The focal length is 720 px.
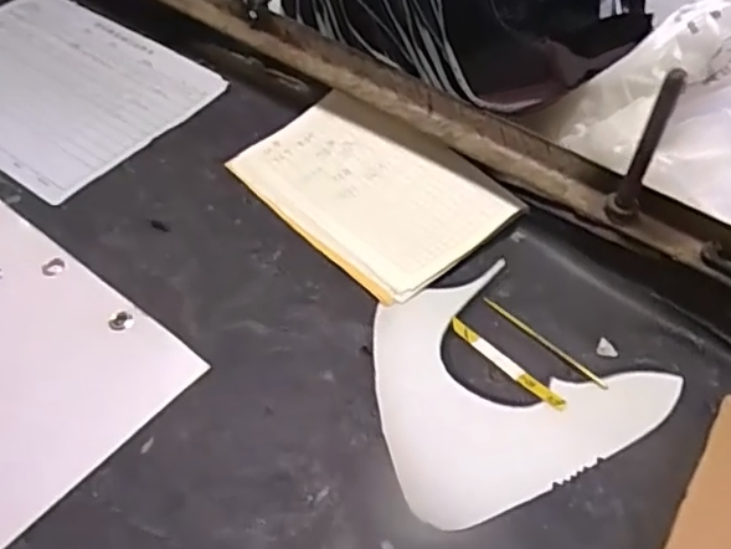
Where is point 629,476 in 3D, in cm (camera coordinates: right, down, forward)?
(15.8, 12.1, 43.3)

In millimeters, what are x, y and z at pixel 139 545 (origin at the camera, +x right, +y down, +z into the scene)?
(-126, 152, 403)

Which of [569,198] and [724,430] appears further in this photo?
[569,198]

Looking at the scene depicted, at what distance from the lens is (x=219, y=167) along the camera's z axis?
62.3 cm

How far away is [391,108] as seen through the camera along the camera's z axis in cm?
62.1

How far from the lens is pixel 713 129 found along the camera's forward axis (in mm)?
565

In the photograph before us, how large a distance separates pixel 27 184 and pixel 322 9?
1.036 ft

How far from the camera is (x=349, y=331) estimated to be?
1.660ft

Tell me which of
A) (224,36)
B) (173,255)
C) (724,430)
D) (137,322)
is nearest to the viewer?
(724,430)

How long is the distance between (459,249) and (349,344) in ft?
0.396

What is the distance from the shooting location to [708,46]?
549 mm

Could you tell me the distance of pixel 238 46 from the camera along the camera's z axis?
723mm

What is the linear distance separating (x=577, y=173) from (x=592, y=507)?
0.814 ft

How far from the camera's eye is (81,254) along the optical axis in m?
0.553

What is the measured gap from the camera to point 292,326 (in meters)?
0.508

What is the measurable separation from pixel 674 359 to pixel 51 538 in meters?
0.410

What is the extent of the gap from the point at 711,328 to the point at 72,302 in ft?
1.507

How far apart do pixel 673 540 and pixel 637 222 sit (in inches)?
8.70

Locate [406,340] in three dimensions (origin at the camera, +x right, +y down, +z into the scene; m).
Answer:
(0.028, 0.046, 0.497)

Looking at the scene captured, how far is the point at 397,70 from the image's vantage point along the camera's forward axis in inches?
23.97

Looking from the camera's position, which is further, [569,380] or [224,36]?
[224,36]

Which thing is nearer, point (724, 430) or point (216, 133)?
point (724, 430)

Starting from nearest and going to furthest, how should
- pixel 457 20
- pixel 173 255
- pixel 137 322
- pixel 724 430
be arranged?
pixel 724 430, pixel 137 322, pixel 173 255, pixel 457 20
